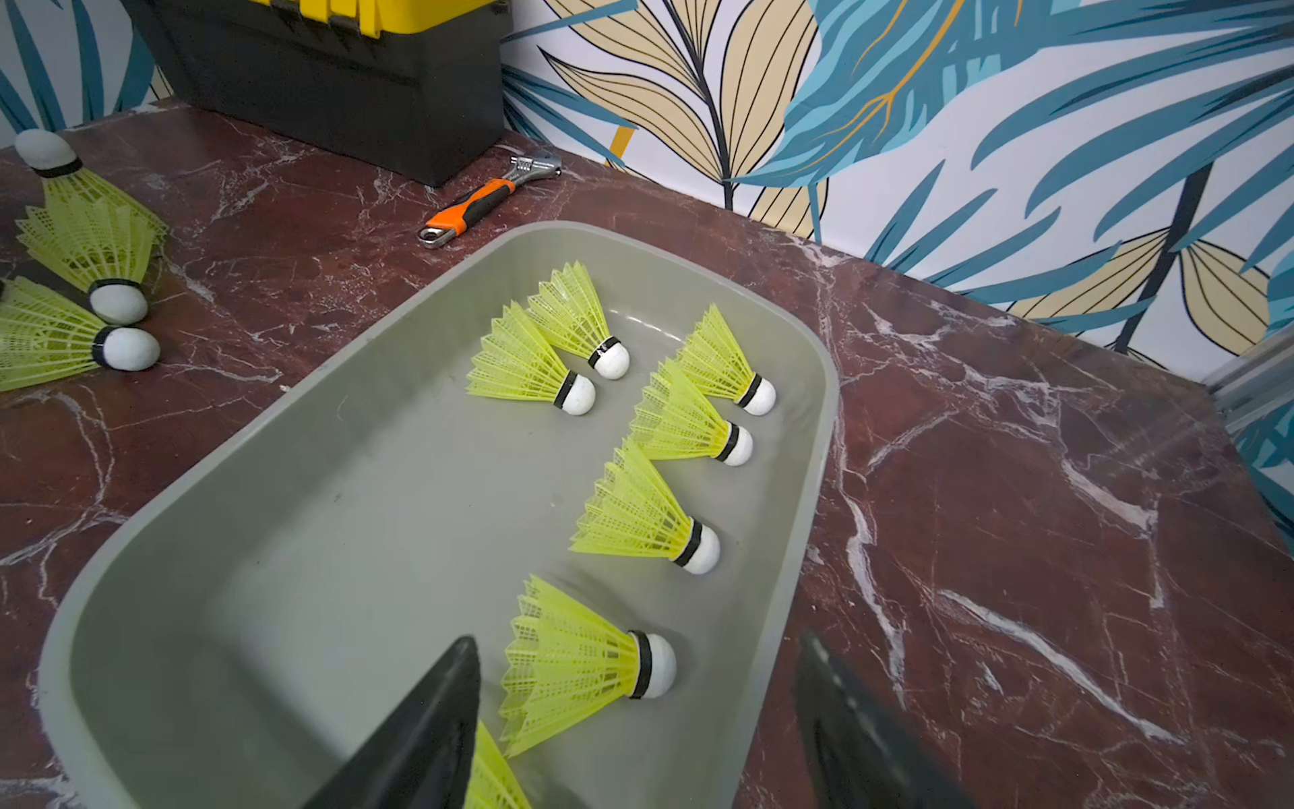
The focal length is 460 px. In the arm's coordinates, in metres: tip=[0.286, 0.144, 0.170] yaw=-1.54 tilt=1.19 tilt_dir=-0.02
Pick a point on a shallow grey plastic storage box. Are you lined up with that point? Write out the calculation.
Shallow grey plastic storage box: pixel (352, 537)
Where the gripper would land if it went straight down: (592, 753)
Error right in the picture ≈ -0.139 m
Error up in the picture ≈ 0.086 m
Picture right, in the arm's axes = (cos(yaw), sin(yaw)) = (cos(-1.54), sin(-1.54)) = (0.031, -1.000)
Picture up, in the arm's axes = (-sin(yaw), cos(yaw)) = (1.000, 0.031)
Move = error right · picture right + error up · picture up = -0.139 · (0.031, -1.000) + 0.086 · (1.000, 0.031) = (0.082, 0.142) m
New position = tip + move = (0.286, 0.144) + (0.082, 0.142) = (0.368, 0.286) m
Length of the move = √(0.082² + 0.142²) = 0.164 m
Lined up (within 0.02 m)? 0.164 ≥ 0.02, so no
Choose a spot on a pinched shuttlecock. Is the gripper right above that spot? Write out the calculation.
Pinched shuttlecock: pixel (519, 369)
Where the gripper would land if it went straight down: (592, 753)
Error right in the picture ≈ -0.063 m
Error up in the picture ≈ 0.182 m
Picture right, in the arm's axes = (cos(yaw), sin(yaw)) = (cos(-1.54), sin(-1.54)) = (0.031, -1.000)
Picture up, in the arm's axes = (-sin(yaw), cos(yaw)) = (1.000, 0.031)
Move = error right · picture right + error up · picture up = -0.063 · (0.031, -1.000) + 0.182 · (1.000, 0.031) = (0.180, 0.069) m
New position = tip + move = (0.286, 0.144) + (0.180, 0.069) = (0.466, 0.213) m
Length of the move = √(0.180² + 0.069²) = 0.193 m
Lined up (within 0.02 m)? 0.193 ≥ 0.02, so no
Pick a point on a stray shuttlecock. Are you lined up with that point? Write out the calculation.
Stray shuttlecock: pixel (635, 520)
Where the gripper would land if it went straight down: (592, 753)
Error right in the picture ≈ 0.013 m
Error up in the picture ≈ 0.087 m
Picture right, in the arm's axes = (cos(yaw), sin(yaw)) = (cos(-1.54), sin(-1.54)) = (0.031, -1.000)
Picture up, in the arm's axes = (-sin(yaw), cos(yaw)) = (1.000, 0.031)
Move = error right · picture right + error up · picture up = 0.013 · (0.031, -1.000) + 0.087 · (1.000, 0.031) = (0.087, -0.010) m
New position = tip + move = (0.286, 0.144) + (0.087, -0.010) = (0.373, 0.134) m
Length of the move = √(0.087² + (-0.010)²) = 0.088 m
Lined up (within 0.02 m)? 0.088 ≥ 0.02, so no
